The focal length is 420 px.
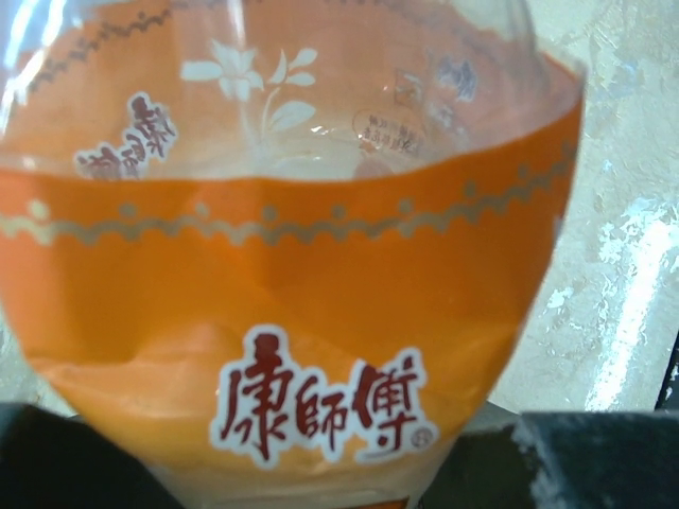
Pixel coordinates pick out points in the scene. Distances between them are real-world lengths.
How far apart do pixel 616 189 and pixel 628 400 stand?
0.147 meters

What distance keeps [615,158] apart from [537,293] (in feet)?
0.390

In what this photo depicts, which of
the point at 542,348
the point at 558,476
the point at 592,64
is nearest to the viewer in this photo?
the point at 558,476

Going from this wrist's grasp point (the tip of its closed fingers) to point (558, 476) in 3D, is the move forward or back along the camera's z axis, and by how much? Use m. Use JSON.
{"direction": "back", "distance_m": 0.117}

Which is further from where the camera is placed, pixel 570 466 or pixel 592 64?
pixel 592 64

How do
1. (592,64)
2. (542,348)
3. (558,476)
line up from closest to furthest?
(558,476) < (542,348) < (592,64)

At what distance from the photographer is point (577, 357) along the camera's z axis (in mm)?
280

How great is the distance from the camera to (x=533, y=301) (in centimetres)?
29.8

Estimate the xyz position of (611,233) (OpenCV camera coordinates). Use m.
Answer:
(0.190, -0.017, 0.293)

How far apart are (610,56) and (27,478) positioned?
1.371ft

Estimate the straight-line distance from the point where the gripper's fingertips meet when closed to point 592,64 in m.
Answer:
0.330

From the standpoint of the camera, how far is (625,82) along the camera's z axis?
1.043 feet

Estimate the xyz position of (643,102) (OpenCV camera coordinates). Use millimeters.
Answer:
(225, -118, 309)

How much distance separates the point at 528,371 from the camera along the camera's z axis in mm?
287

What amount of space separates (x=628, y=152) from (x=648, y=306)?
0.116m

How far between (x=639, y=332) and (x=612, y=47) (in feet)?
0.745

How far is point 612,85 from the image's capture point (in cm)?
32.0

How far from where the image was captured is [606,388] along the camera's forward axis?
26.9 centimetres

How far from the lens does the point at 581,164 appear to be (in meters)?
0.312

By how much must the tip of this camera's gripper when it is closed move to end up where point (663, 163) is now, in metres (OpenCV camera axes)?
(0.236, -0.092, 0.145)

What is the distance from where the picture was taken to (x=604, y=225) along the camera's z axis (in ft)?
0.970

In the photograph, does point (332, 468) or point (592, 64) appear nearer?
point (332, 468)

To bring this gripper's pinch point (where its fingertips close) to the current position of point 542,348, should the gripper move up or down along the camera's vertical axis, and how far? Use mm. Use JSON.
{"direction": "down", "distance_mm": 39}

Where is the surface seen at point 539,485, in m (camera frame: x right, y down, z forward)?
(0.014, 0.017, 0.030)

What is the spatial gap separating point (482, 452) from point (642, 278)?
312mm

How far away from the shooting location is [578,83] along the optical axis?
329 millimetres

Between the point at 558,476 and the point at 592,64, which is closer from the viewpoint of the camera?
the point at 558,476
